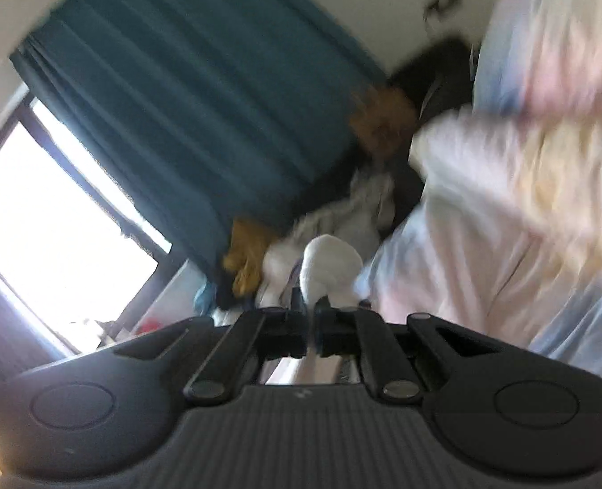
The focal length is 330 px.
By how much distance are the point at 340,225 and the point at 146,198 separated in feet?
2.767

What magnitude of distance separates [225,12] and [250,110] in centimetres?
57.5

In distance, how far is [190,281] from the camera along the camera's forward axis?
5.139 feet

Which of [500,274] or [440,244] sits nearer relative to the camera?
[500,274]

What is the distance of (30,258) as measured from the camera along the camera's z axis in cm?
149.7

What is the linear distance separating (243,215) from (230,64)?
738mm

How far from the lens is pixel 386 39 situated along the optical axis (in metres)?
1.399

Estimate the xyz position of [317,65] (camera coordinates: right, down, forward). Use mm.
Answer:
(81, -908, 1520)

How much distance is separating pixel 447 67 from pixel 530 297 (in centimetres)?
114.5

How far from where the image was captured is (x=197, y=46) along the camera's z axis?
1350 mm

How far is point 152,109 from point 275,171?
2.143 ft

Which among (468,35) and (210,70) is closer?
(468,35)

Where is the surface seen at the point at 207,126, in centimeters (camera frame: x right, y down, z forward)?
(-42.6, -52.7, 139.6)

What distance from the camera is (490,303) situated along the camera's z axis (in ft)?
1.101

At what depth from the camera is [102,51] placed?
1.212 metres

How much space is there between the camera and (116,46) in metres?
1.223

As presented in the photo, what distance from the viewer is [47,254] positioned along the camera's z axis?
1.529 meters

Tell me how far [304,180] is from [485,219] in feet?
3.872

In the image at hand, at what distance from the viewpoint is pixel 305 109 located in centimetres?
152.1

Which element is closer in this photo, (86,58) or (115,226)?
(86,58)

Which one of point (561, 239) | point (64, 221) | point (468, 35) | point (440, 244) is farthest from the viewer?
point (64, 221)

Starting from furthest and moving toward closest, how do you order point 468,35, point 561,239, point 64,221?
point 64,221
point 468,35
point 561,239

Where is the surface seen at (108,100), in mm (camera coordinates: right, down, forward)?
(-905, -653, 1259)
